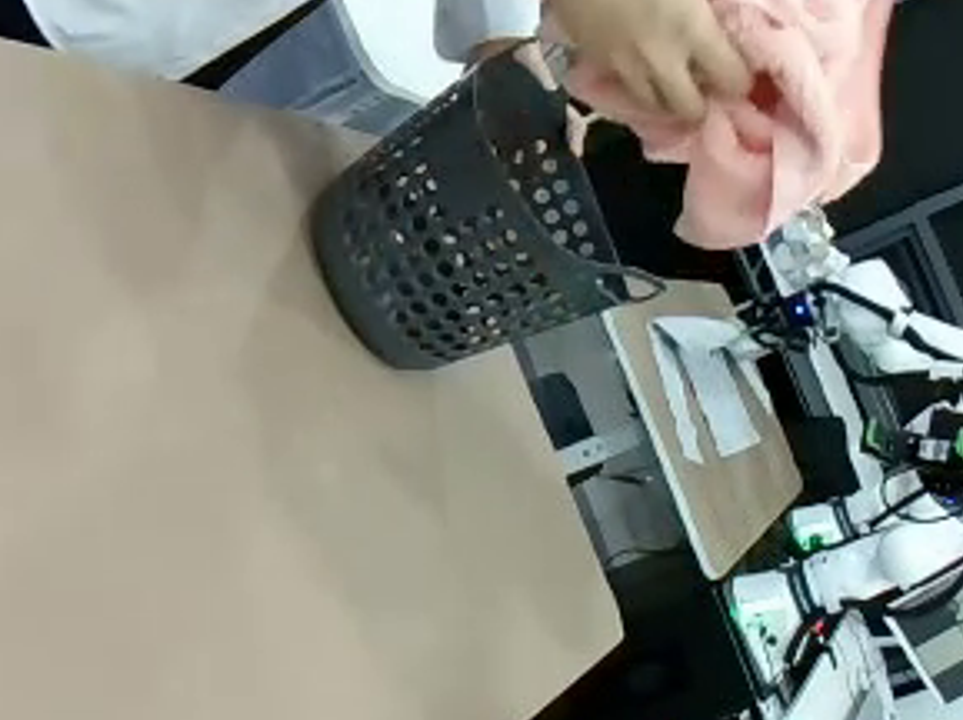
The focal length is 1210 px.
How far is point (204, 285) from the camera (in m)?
0.85
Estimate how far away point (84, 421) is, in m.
0.68
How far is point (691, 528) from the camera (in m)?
2.07
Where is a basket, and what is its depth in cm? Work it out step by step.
Location: (464, 248)
Edge pixels: (419, 111), (499, 344)
Size in the image = √((499 − 419)² + (344 − 111)²) = 246 px
Real size ≈ 20.8 cm
Distance from the camera = focal length × real size / size in the image = 1210 × 20.8 / 246 = 102.3 cm
